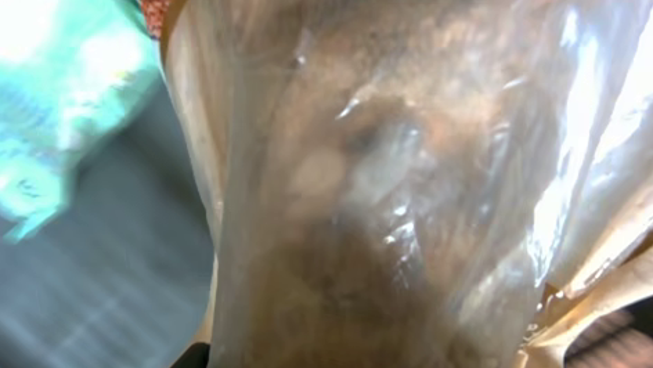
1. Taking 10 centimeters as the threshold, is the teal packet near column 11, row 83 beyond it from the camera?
Yep.
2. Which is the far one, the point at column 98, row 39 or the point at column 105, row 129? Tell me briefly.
It's the point at column 105, row 129.
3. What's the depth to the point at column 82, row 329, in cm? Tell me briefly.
Roughly 22 centimeters.
